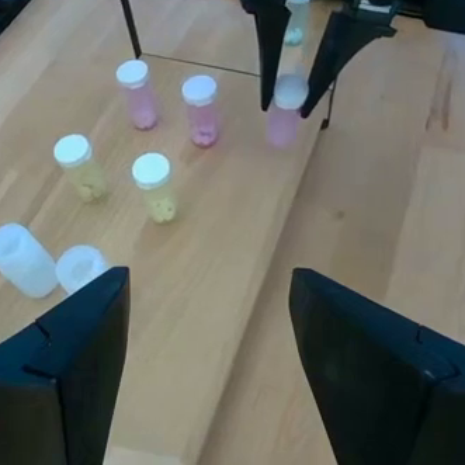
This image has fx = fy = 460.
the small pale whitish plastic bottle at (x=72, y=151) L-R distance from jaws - 3.2 in to the left.
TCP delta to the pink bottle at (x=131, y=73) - 1.6 in to the left, 1.5 in up and 11.5 in forward.
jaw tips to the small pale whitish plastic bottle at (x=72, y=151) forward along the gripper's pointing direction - 9.3 in.
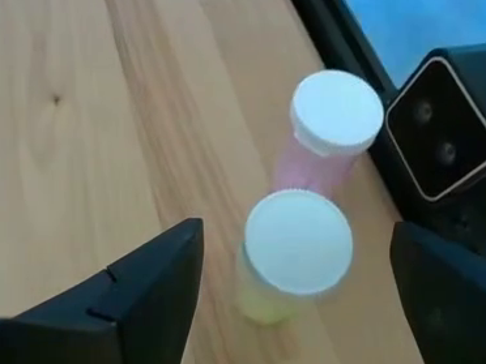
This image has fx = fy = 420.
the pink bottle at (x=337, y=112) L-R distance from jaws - 0.5 in to the right.
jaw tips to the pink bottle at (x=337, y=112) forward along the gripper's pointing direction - 0.9 in.
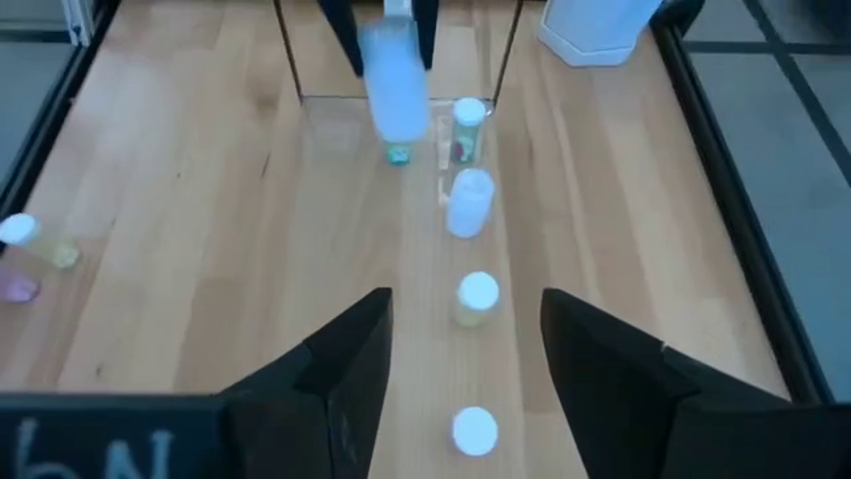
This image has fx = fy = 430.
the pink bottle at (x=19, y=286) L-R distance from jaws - 14.4 in to the left.
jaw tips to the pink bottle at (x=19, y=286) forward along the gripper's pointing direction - 9.2 in.
